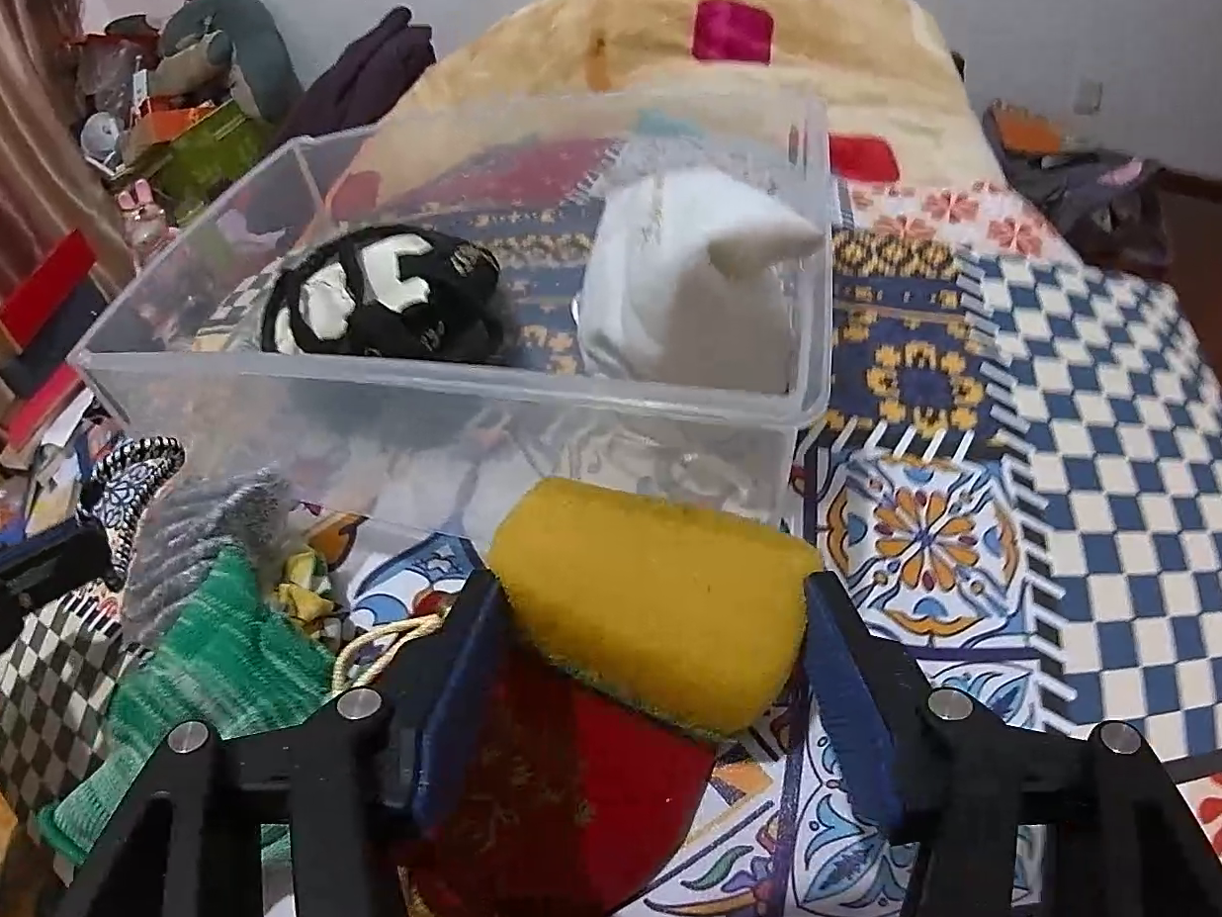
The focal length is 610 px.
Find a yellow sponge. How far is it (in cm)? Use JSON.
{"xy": [655, 612], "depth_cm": 11.0}
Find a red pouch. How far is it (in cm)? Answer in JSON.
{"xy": [567, 800], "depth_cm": 10.6}
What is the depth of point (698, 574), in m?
0.115
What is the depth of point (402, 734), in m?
0.070
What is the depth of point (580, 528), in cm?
12.0
